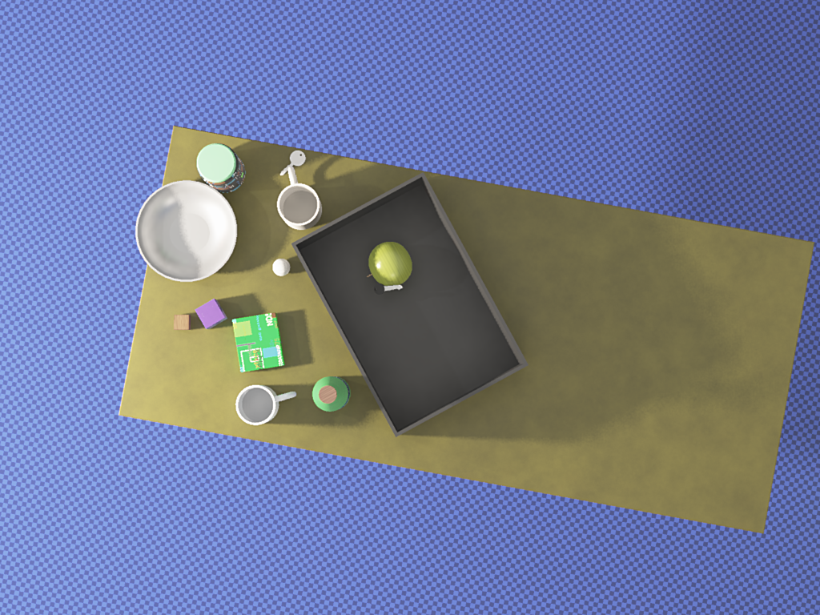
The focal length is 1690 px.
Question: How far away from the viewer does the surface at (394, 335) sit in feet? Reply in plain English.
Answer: The estimated depth of the surface at (394, 335) from the camera is 10.0 ft.

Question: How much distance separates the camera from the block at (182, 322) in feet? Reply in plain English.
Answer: In this image, the depth of the block at (182, 322) is roughly 9.9 ft.

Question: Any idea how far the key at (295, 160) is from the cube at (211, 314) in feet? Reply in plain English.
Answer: The direct distance between the key at (295, 160) and the cube at (211, 314) works out to 1.0 ft.

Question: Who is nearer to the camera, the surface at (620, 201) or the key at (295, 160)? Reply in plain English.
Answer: Weighing the surface at (620, 201) against the key at (295, 160) for camera distance, the nearer is the key at (295, 160).

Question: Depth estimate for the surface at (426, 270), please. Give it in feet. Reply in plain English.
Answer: From the viewpoint of this photo, the surface at (426, 270) is 10.0 ft away.

